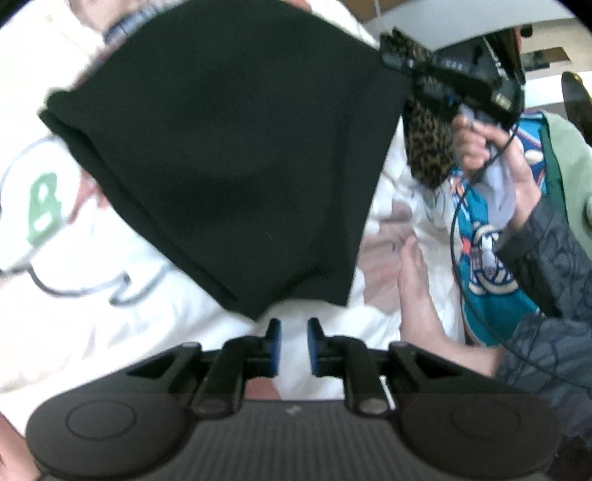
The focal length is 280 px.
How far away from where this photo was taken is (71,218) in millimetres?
113

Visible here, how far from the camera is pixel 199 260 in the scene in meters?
0.162

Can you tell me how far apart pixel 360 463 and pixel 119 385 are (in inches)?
2.63

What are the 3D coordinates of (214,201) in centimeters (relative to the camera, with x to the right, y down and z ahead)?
(-5.4, -3.9, 17.2)

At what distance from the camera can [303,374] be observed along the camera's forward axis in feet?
0.674

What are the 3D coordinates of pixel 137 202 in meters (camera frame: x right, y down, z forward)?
(-0.093, -0.034, 0.141)

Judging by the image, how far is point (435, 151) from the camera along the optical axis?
1.259 ft

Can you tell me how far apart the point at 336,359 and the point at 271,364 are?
0.88 inches

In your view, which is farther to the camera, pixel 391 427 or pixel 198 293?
pixel 198 293

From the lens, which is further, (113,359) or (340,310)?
(340,310)

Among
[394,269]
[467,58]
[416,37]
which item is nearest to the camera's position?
[394,269]

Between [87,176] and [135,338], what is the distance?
9.7 cm

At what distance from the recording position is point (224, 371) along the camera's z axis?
72mm

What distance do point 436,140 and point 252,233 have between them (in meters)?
0.368

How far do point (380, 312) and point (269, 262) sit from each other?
0.503 feet

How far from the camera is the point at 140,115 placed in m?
0.138

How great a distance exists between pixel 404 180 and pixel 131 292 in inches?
14.57

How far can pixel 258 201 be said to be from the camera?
194 millimetres

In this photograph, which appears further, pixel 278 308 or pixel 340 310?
pixel 340 310

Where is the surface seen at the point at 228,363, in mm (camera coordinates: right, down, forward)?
(-20, 31, 77)

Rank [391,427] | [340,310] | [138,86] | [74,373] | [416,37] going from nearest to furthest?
[391,427], [74,373], [138,86], [340,310], [416,37]

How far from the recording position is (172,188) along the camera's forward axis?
0.153m

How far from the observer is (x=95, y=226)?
0.401 ft
